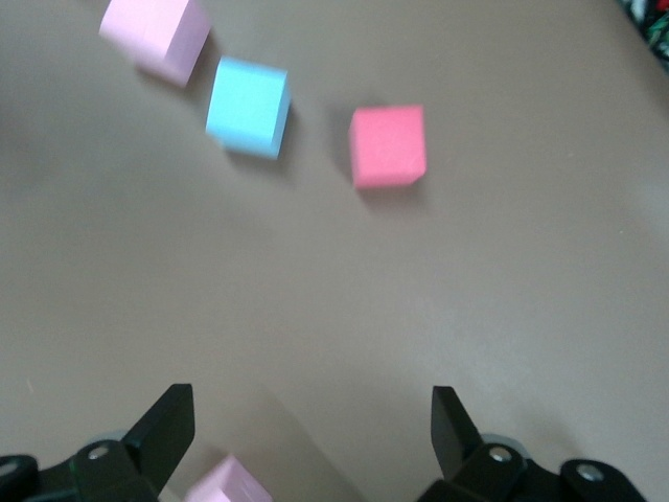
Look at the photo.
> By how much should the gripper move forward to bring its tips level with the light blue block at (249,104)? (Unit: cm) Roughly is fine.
20
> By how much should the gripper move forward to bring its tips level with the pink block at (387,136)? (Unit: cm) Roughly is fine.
21
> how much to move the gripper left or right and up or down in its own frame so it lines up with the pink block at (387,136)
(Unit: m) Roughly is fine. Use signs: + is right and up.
0.05, 0.15
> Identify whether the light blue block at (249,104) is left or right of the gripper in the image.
left
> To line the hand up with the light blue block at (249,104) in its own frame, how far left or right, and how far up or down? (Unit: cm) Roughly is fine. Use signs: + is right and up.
-7, 18
